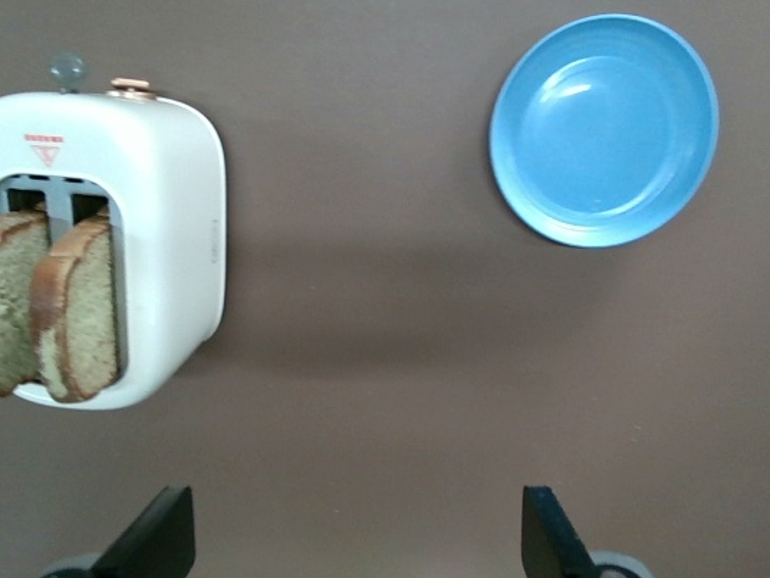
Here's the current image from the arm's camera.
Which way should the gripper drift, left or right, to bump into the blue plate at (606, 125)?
right
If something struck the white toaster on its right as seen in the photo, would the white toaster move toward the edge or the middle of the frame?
the edge
